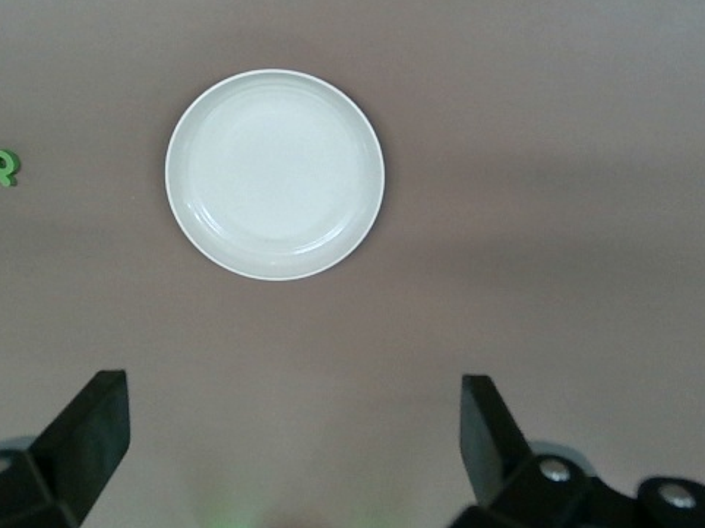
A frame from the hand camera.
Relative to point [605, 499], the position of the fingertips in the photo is higher.
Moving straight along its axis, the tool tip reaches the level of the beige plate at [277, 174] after 38cm.
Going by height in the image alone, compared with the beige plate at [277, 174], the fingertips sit lower.
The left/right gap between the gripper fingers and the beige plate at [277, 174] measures 4cm left.
